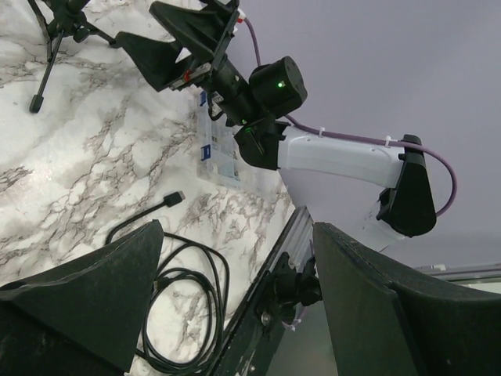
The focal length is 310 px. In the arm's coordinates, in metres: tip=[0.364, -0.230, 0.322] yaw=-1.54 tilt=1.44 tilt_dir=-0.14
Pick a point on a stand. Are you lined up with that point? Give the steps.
Stand: pixel (70, 23)
Where the gripper would land, going straight down: (9, 292)
Offset right in the picture ≈ -0.056 m (as if seen from straight overhead; perspective puts the point's pixel right of the landing spot)
Offset up in the picture ≈ 0.301 m
Picture right, in the arm's axes = (cos(yaw), sin(yaw)) = (cos(-1.54), sin(-1.54)) = (0.031, -1.000)
Picture up, in the arm's axes = (-sin(yaw), cos(yaw)) = (1.000, 0.031)
Move = offset right * picture right + offset up * picture up = -0.056 * (0.031, -1.000) + 0.301 * (1.000, 0.031) = (0.299, 0.065) m
Target = tip + move = (0.364, -0.230) + (0.299, 0.065) = (0.663, -0.165) m
Length of the move = sqrt(0.299^2 + 0.065^2) = 0.306 m
Lined up (within 0.02 m)? 0.306 >= 0.02, so no
